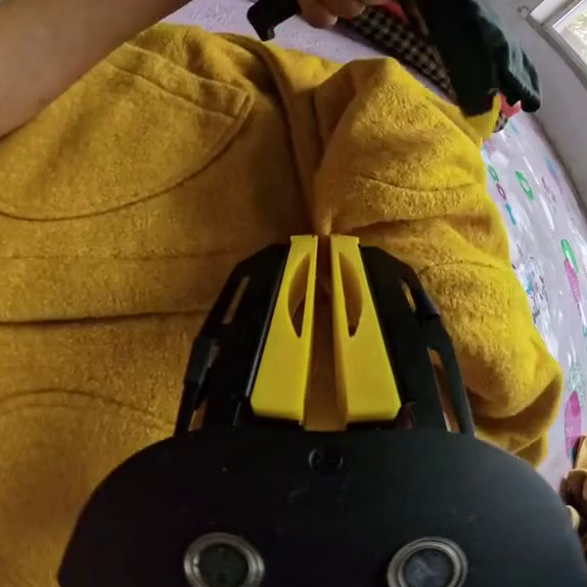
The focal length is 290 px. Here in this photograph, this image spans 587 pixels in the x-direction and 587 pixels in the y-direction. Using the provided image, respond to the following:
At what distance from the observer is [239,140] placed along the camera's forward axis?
0.203 meters

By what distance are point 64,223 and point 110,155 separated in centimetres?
5.8

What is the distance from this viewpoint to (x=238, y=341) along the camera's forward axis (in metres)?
0.080

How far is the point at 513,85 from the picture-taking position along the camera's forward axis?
337 mm

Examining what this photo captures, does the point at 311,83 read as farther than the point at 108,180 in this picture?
Yes

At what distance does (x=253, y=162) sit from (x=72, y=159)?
0.135 meters

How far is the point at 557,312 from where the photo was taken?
0.442m

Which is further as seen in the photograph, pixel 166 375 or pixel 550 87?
pixel 550 87

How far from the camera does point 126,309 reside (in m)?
0.146

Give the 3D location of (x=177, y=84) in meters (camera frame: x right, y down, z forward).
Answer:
(-0.103, -0.169, 0.188)

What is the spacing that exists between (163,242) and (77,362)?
87 mm

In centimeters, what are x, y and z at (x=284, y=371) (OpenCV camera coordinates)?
(-0.2, 2.0, 7.3)

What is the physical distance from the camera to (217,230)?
18.1 cm

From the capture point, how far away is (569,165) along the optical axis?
3.339 ft

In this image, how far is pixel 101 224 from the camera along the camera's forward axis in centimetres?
15.2

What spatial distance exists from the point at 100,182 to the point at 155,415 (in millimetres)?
146

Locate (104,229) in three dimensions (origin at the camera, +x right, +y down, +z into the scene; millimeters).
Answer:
(-117, -34, 153)

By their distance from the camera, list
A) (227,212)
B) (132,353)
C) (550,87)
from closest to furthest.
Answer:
1. (132,353)
2. (227,212)
3. (550,87)

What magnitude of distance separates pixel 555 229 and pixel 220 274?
2.912 ft

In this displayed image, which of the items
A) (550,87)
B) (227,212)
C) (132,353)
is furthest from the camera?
(550,87)

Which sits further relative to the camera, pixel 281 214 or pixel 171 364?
pixel 281 214

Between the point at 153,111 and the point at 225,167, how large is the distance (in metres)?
0.077

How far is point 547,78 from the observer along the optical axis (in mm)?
925
